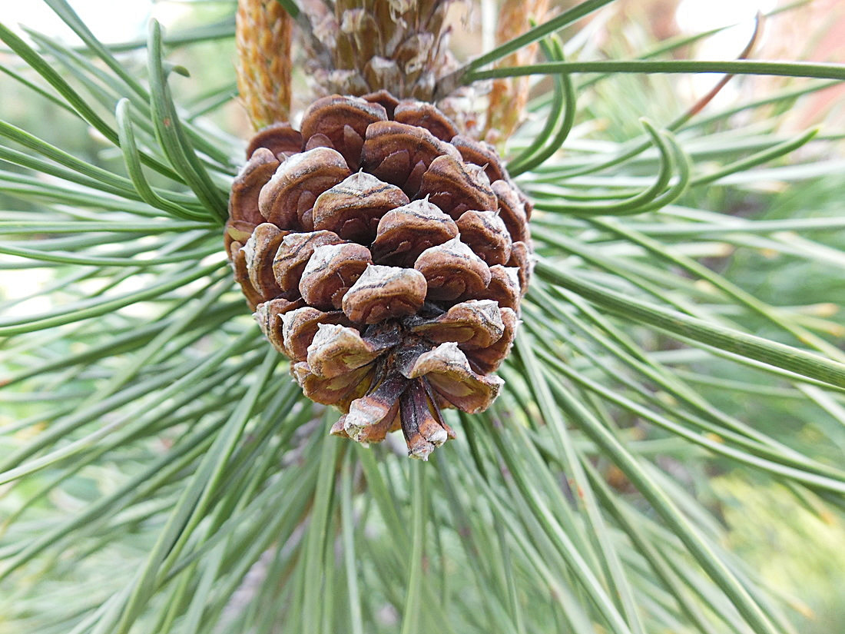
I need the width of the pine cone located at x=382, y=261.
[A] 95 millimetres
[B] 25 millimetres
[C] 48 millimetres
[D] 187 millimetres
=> C
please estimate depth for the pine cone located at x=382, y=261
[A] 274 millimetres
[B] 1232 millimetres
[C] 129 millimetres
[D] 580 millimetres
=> C
